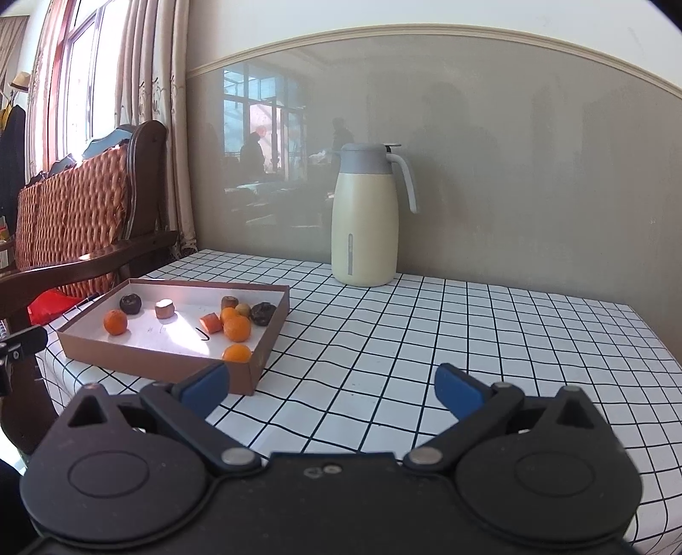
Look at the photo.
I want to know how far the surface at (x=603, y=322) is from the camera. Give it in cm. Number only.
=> 44.0
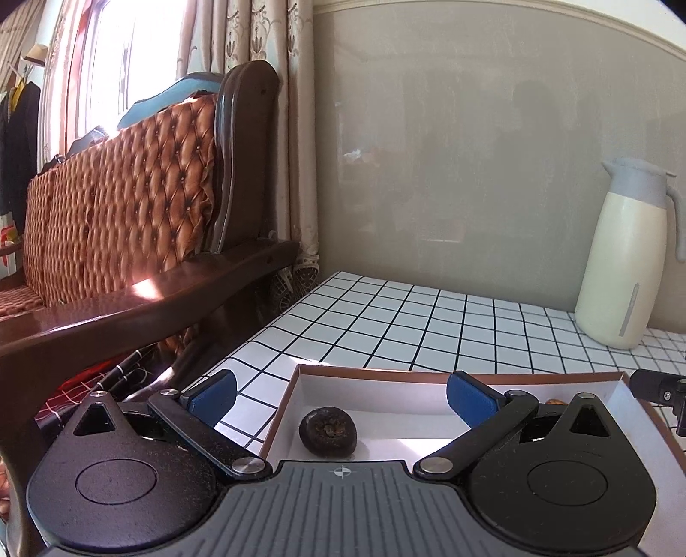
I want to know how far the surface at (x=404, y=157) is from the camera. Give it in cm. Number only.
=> 50.6
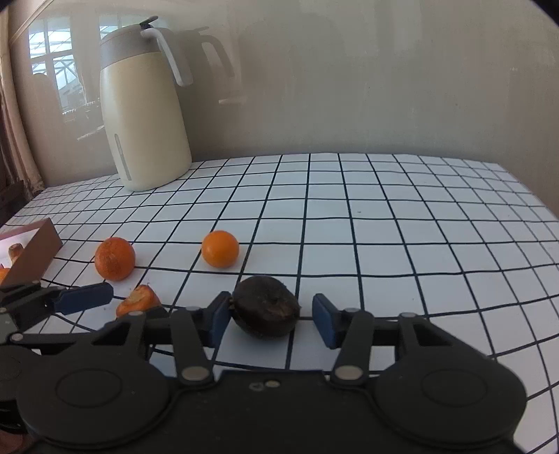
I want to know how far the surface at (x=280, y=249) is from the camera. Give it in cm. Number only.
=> 22.7
